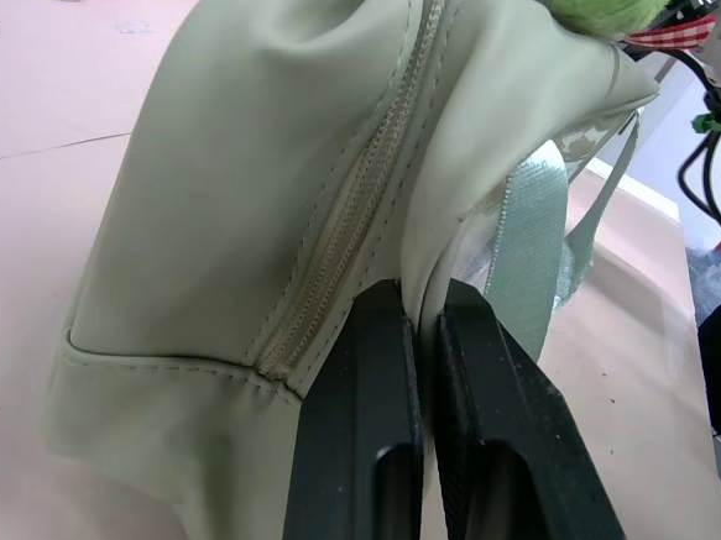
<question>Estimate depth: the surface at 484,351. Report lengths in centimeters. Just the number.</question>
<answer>6.7</answer>
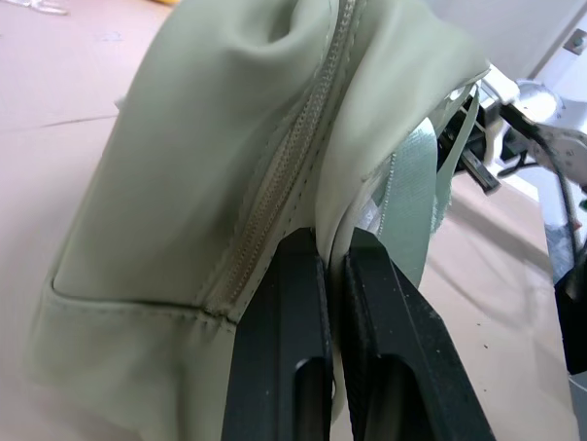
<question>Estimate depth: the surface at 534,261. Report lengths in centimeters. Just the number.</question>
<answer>41.4</answer>
